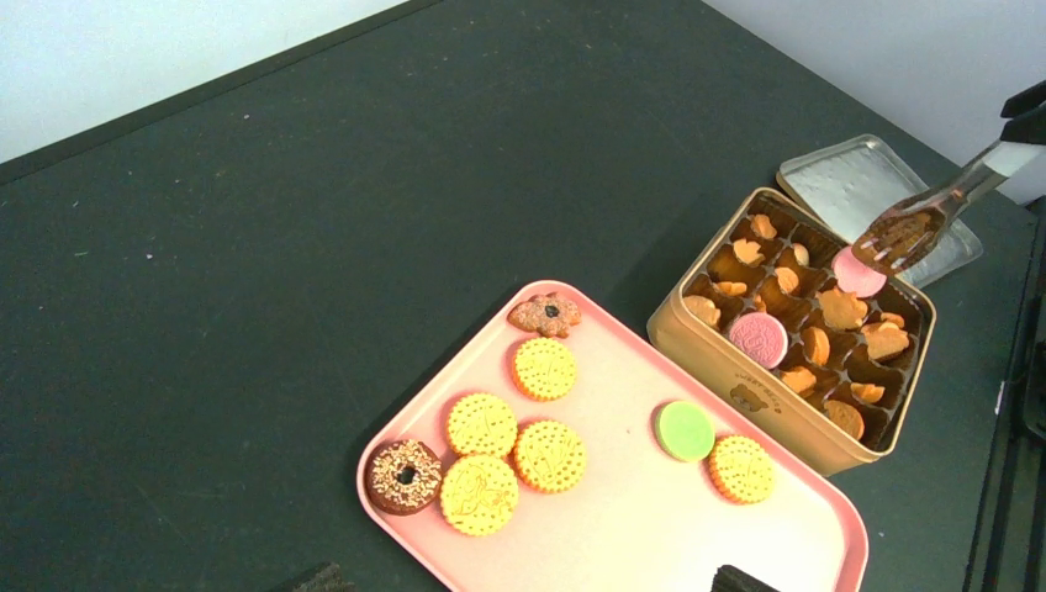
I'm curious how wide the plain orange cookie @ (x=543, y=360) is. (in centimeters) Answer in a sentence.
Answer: The real-world width of the plain orange cookie @ (x=543, y=360) is close to 4.5 cm.
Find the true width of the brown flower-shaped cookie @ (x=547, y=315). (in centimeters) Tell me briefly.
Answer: Measured across, the brown flower-shaped cookie @ (x=547, y=315) comes to 4.7 cm.
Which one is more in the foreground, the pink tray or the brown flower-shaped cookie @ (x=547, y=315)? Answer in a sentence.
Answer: Between the pink tray and the brown flower-shaped cookie @ (x=547, y=315), the one that comes first in depth is the pink tray.
